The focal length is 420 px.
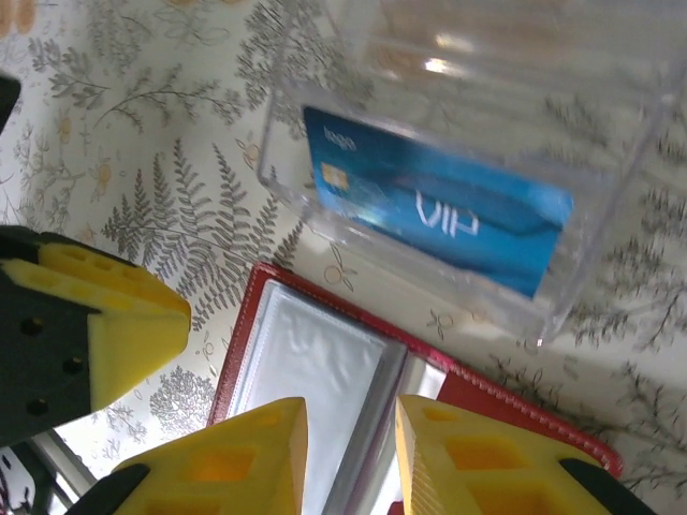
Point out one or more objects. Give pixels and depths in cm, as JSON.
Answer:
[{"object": "bright blue plastic credit card", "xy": [451, 215], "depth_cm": 12.5}]

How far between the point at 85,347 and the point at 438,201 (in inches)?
4.78

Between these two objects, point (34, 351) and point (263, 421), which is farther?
point (34, 351)

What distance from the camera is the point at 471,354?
0.15 metres

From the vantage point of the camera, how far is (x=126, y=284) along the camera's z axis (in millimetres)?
167

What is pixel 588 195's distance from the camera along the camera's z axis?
0.439 ft

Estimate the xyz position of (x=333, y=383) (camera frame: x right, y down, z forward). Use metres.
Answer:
(-0.005, 0.051, 0.170)

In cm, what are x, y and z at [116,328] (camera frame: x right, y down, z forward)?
(-7.7, 2.4, 13.9)

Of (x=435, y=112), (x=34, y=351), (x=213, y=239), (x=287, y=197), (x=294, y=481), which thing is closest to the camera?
(x=294, y=481)

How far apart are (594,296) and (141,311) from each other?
0.509 feet

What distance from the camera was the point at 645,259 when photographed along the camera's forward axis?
12.7cm

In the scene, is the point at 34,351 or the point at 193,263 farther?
the point at 193,263

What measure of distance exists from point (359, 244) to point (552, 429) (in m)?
0.10

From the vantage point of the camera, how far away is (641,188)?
0.13 meters

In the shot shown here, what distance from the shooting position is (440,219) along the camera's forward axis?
0.422 feet

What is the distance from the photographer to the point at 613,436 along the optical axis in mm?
132

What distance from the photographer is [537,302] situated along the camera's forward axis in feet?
0.47

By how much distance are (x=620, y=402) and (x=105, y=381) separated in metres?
0.17
